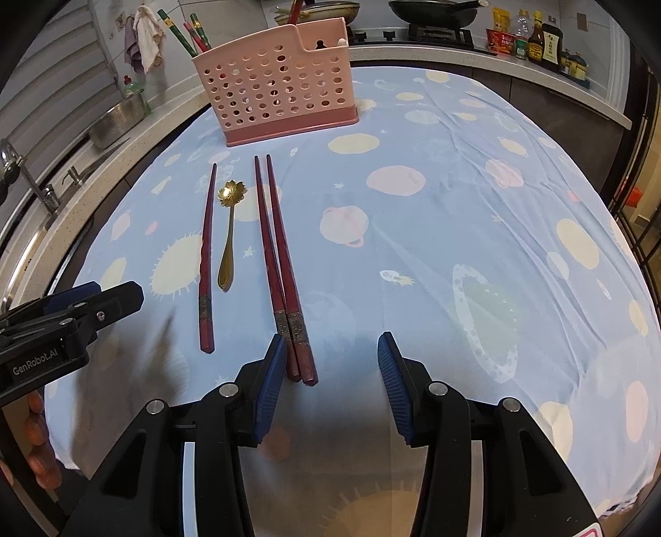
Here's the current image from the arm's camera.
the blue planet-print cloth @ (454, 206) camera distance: 6.8 inches
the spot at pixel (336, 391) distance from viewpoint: 4.6 inches
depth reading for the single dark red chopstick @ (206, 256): 7.2 inches
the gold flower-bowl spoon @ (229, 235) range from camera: 7.6 inches
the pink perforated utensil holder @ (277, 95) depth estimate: 9.5 inches
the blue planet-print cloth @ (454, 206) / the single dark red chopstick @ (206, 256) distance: 7.6 inches
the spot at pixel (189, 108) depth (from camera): 17.3 inches
